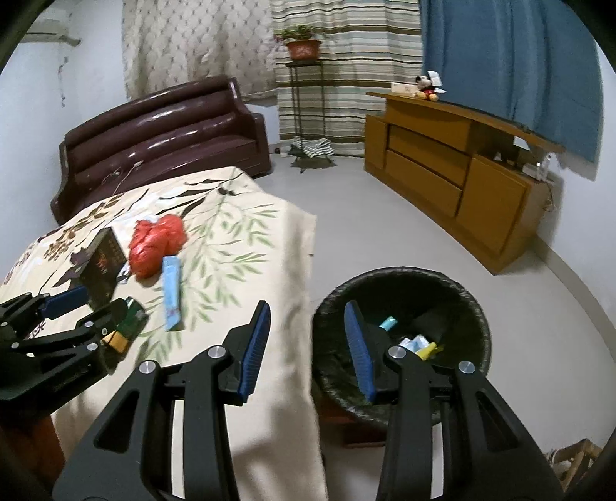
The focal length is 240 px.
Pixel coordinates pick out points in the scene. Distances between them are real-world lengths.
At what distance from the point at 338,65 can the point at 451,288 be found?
2147 mm

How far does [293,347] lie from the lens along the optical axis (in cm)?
17.4

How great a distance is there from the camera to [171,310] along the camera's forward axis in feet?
0.561

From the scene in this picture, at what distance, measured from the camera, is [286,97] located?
6.441ft

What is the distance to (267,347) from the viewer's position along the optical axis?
158mm

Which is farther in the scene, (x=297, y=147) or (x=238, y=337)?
(x=297, y=147)

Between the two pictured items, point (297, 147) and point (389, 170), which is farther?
point (297, 147)

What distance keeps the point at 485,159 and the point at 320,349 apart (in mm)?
1066

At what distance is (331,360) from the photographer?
0.933 ft

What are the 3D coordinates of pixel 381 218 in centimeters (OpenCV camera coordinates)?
(42.7, -17.7, 133.9)

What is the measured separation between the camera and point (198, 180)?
0.456m

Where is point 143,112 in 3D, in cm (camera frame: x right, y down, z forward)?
(-150.7, -124.8, 150.8)

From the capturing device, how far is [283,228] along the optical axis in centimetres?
27.3

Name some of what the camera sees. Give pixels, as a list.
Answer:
- black bin (400, 343)

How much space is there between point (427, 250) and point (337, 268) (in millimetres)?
476

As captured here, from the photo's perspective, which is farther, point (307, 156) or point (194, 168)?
point (307, 156)

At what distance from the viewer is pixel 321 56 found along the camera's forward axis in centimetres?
163.4

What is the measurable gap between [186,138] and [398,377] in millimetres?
2228
